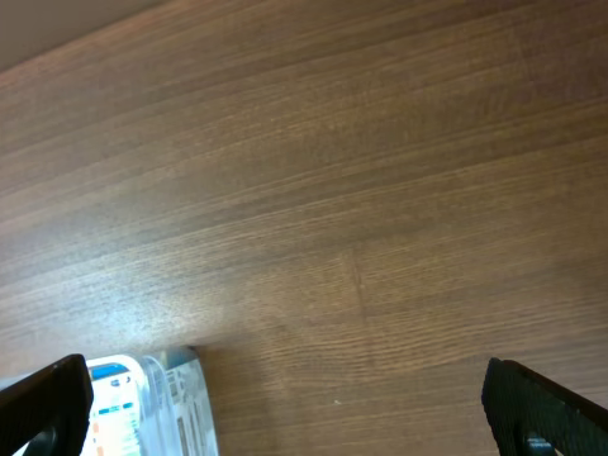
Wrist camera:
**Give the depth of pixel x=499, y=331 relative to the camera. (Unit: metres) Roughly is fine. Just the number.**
0.30

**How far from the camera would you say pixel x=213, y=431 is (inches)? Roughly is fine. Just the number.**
13

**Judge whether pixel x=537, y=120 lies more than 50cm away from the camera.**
No

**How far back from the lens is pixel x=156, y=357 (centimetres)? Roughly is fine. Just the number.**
30

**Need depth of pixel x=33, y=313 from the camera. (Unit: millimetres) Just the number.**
388

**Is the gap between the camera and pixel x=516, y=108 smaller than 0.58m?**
Yes

